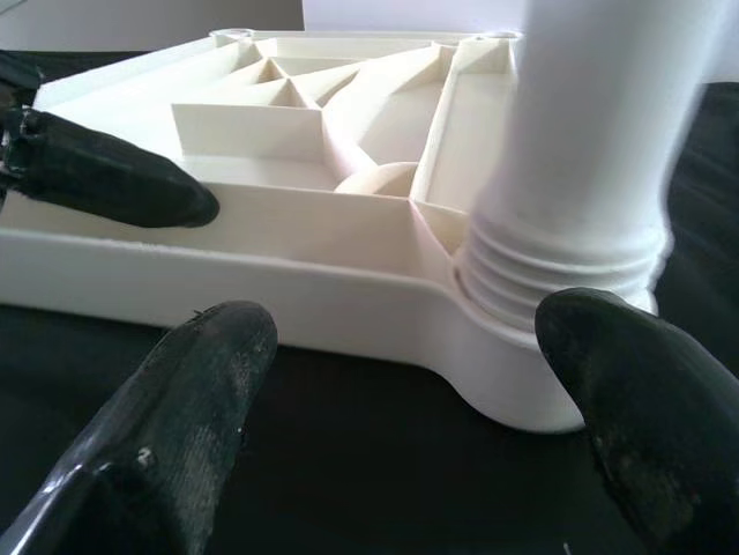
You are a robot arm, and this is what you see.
Input: Identify whichever of pixel 256,305 and pixel 446,512 lies farther from the camera.
[A] pixel 446,512 [B] pixel 256,305
Output: A
Input: Pixel 213,325: less than 120 mm from camera?
[A] Yes [B] No
Output: A
Input: Of pixel 66,191 and pixel 597,104, which sits deeper in the scene?
[A] pixel 597,104 [B] pixel 66,191
Output: B
Input: In terms of distance from the camera, does pixel 568,352 exceed pixel 658,494?
[A] Yes [B] No
Output: A
